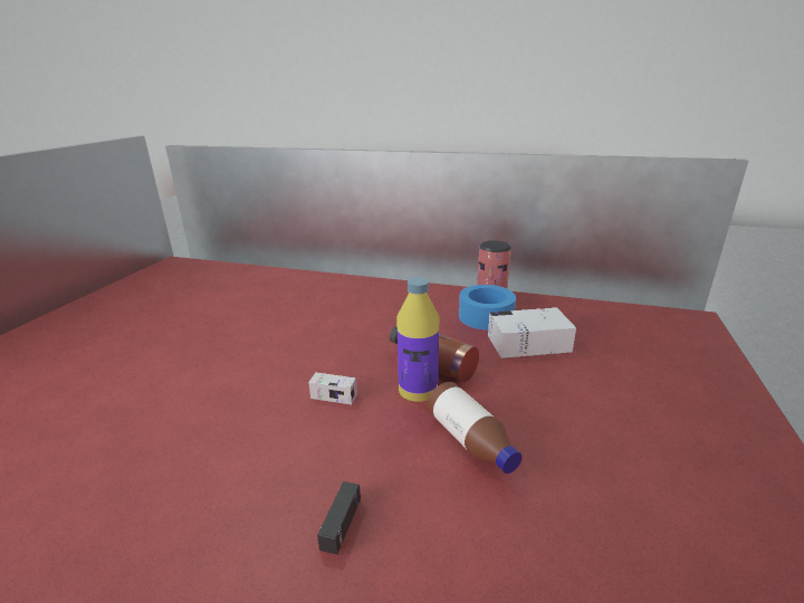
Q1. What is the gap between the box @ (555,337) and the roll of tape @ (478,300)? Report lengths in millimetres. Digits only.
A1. 20

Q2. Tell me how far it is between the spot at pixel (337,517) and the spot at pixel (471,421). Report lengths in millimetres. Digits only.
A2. 197

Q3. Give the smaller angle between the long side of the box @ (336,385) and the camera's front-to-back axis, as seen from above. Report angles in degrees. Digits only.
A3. 75

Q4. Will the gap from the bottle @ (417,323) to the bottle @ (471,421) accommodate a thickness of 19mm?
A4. Yes.

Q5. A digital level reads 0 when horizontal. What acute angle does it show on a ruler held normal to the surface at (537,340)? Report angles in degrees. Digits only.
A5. 0

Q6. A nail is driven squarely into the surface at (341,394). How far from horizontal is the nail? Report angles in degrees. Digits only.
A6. 0

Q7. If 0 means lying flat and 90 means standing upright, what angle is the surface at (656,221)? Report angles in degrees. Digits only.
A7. 90

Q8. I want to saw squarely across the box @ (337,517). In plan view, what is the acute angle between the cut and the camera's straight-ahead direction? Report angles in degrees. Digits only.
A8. 75

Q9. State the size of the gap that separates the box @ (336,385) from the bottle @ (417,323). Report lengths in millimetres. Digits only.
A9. 65

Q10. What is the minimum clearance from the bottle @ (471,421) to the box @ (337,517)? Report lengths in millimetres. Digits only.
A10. 142

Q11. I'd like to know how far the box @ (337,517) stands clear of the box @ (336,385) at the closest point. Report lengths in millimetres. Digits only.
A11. 169

